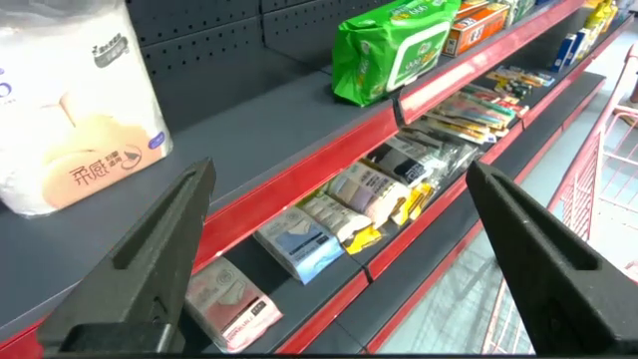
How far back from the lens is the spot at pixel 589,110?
The camera is 2060 millimetres from the spot at pixel 589,110.

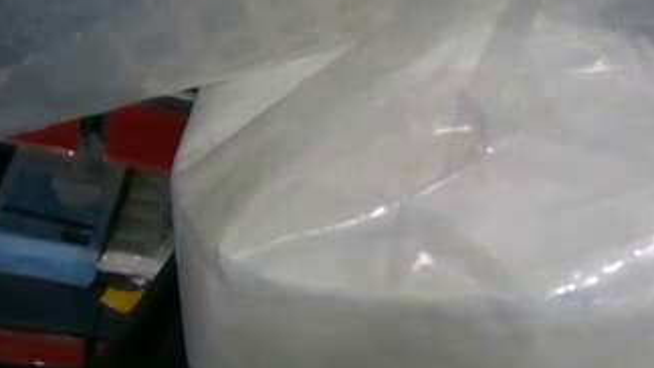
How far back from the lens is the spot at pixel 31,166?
The camera is 751 millimetres from the spot at pixel 31,166.

